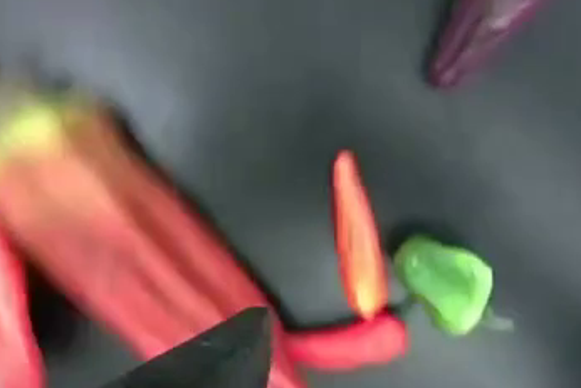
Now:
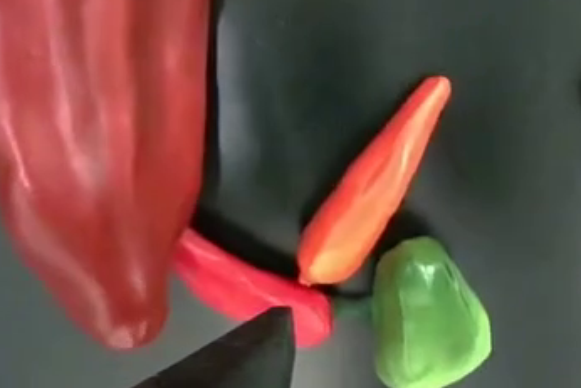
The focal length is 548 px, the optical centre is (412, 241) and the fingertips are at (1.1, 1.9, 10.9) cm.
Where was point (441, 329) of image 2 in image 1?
[450, 283]
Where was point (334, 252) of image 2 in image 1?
[365, 289]
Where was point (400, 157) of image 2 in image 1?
[353, 215]
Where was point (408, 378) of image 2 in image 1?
[456, 324]
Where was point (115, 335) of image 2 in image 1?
out of view
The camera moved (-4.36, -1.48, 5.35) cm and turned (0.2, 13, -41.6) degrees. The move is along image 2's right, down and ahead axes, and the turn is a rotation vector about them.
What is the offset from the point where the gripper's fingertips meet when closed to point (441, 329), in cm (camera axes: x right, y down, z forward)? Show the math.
In image 1: (450, 283)
Lens distortion: small
With the camera's turn undone = (450, 283) rotated by (-0.2, -13, 41.6) degrees = (297, 256)
Parallax in x = 297 - 441 = -144 px
Pixels from centre = 297 - 412 = -115 px
Depth = (focal length * move right - pixels from centre * move ahead) / parallax = (548 * (-4.36) - (-115) * 5.35) / (-144) = (-2389.28 - (-615.25)) / (-144) = -1774.03 / (-144) = 12.3 cm
Right of the camera = (x - centre x) * depth / focal length = (441 - 412) * 12.3 / 548 = 0.7 cm
Down from the camera = (y - centre y) * depth / focal length = (329 - 241) * 12.3 / 548 = 2.0 cm
Offset = (right, down, depth) - fingertips = (0.7, 2.0, 12.3) - (1.1, 1.9, 10.9) = (-0.4, 0.1, 1.4) cm
Between the fingers? maybe
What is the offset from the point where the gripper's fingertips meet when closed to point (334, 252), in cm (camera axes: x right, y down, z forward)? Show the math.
In image 1: (365, 289)
Lens distortion: small
With the camera's turn undone = (365, 289) rotated by (-0.2, -13, 41.6) degrees = (224, 203)
Parallax in x = 224 - 334 = -110 px
Pixels from centre = 224 - 412 = -188 px
Depth = (focal length * move right - pixels from centre * move ahead) / parallax = (548 * (-4.36) - (-188) * 5.35) / (-110) = (-2389.28 - (-1005.8)) / (-110) = -1383.48 / (-110) = 12.6 cm
Right of the camera = (x - centre x) * depth / focal length = (334 - 412) * 12.6 / 548 = -1.8 cm
Down from the camera = (y - centre y) * depth / focal length = (252 - 241) * 12.6 / 548 = 0.3 cm
Offset = (right, down, depth) - fingertips = (-1.8, 0.3, 12.6) - (1.1, 1.9, 10.9) = (-2.9, -1.6, 1.7) cm
Between the fingers? no
